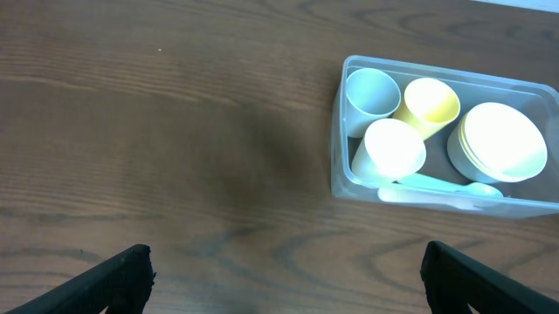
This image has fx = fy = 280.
[request] How far apart are the fingertips and the container at (517, 205) in centimeters?
[reply] 36.8 cm.
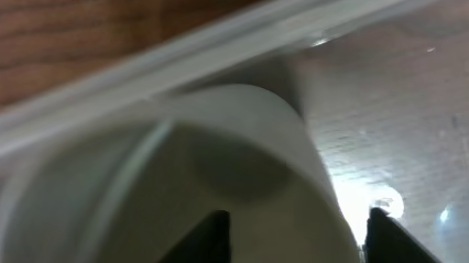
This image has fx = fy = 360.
[request] How far apart are the fingertips and the container at (448, 59) in centimeters?
[reply] 10.0 cm.
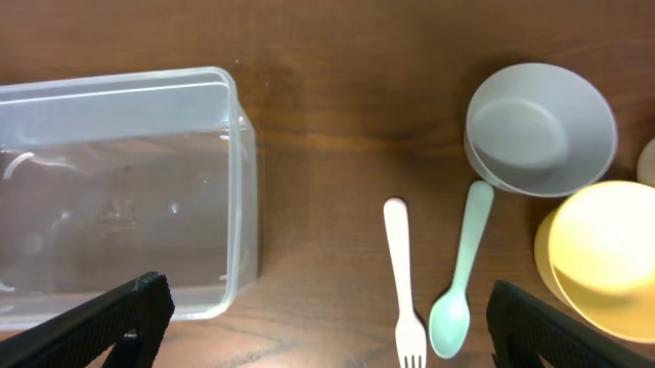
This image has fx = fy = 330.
[request] How far apart are the fingertips and the container at (128, 164) in centimeters?
[reply] 33.8 cm.
